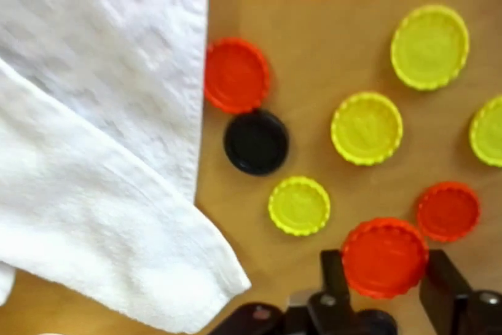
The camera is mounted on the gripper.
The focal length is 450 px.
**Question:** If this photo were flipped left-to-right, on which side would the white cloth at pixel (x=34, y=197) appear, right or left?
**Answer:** Right.

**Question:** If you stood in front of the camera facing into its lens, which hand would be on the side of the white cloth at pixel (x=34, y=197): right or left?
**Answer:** Right.

